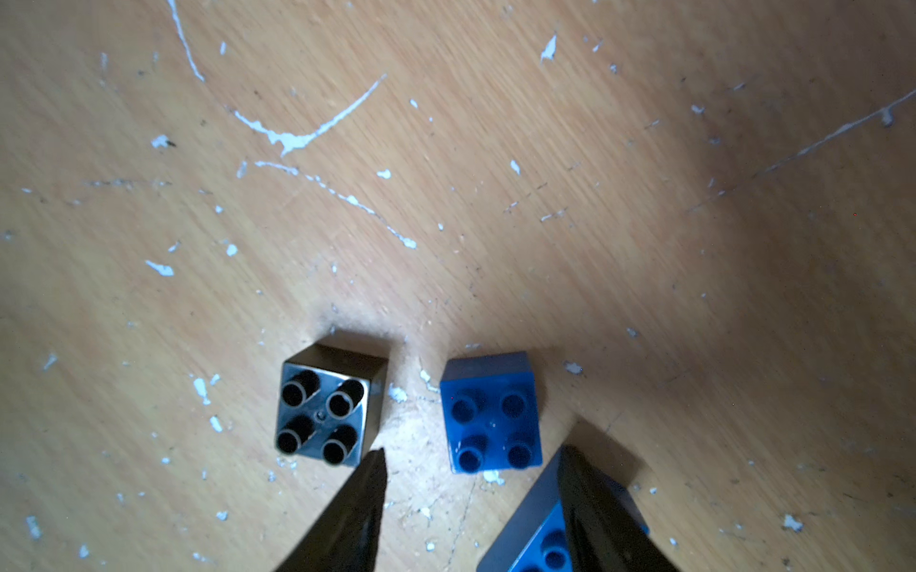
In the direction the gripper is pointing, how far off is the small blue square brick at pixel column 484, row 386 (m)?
0.017 metres

